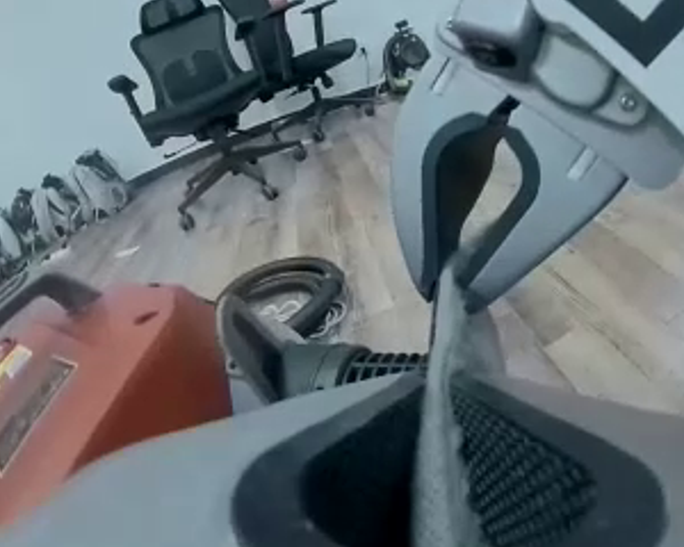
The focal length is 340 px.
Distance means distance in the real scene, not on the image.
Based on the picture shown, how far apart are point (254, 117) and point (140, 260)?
1.435 m

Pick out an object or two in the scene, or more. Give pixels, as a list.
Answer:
- bag [454,500]

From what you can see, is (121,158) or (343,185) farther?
(121,158)

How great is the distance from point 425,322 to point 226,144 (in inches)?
50.03

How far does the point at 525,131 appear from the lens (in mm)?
110

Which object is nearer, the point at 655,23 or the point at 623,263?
the point at 655,23

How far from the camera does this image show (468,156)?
5.91 inches

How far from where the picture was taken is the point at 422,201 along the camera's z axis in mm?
154

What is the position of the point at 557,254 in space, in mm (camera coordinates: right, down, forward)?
(446, -27, 631)

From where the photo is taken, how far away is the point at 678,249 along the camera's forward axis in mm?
488

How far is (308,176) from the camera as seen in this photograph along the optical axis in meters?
1.441

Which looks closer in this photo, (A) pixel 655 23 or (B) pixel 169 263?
(A) pixel 655 23

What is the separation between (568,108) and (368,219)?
0.921m

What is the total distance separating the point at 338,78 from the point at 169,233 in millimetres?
1582

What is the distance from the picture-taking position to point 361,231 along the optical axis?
38.46 inches

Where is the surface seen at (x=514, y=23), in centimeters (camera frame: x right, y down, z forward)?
(4.9, -7.4, 7.6)

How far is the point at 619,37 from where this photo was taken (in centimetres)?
6.1

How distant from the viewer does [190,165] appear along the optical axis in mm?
2451
